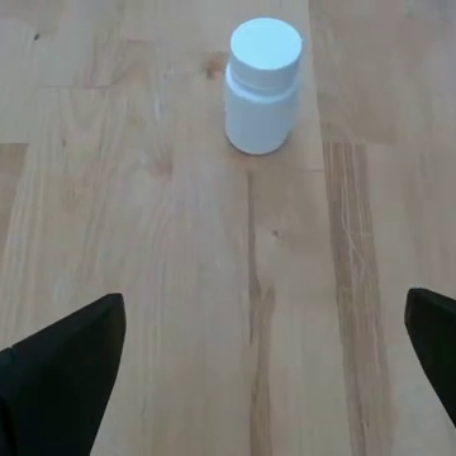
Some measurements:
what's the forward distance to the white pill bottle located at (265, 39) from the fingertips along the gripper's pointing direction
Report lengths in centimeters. About 12.5 cm
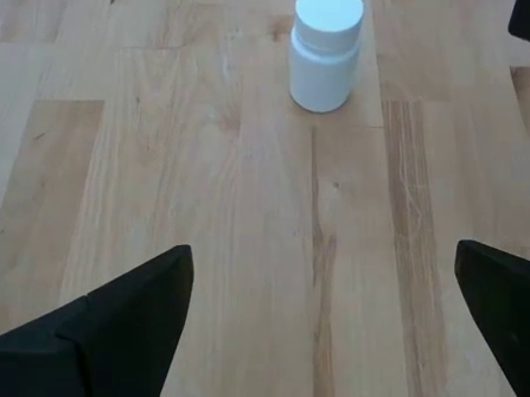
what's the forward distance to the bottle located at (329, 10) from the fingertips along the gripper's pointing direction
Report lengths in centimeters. About 12.1 cm
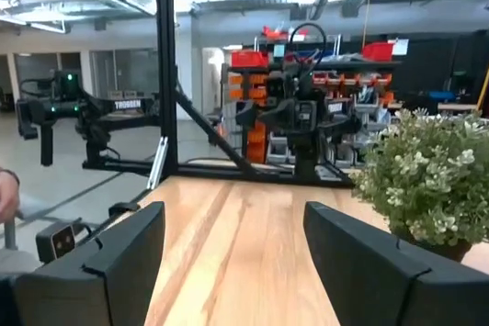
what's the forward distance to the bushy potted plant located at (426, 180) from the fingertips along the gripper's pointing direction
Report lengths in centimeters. About 18.9 cm
